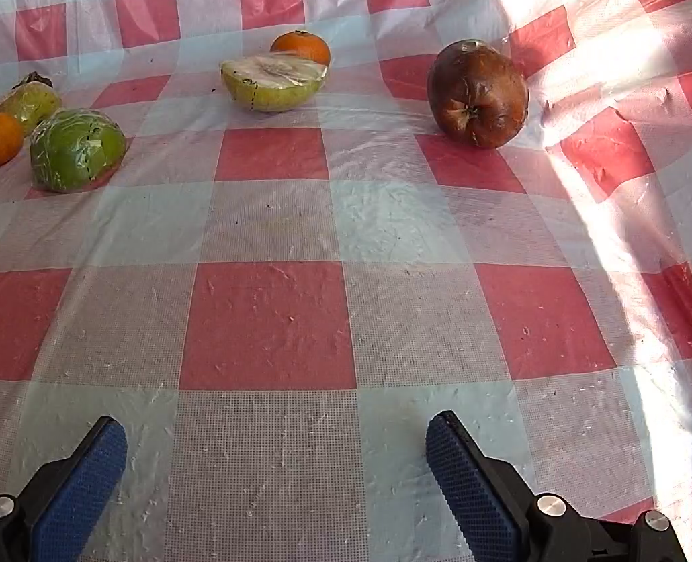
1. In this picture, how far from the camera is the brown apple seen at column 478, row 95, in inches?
8.2 in
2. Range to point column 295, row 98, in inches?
9.1 in
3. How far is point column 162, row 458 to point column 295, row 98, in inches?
8.1 in
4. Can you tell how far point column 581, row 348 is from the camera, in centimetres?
15.2 cm
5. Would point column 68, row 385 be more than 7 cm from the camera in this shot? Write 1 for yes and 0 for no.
1
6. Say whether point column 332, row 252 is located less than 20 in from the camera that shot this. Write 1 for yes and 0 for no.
1
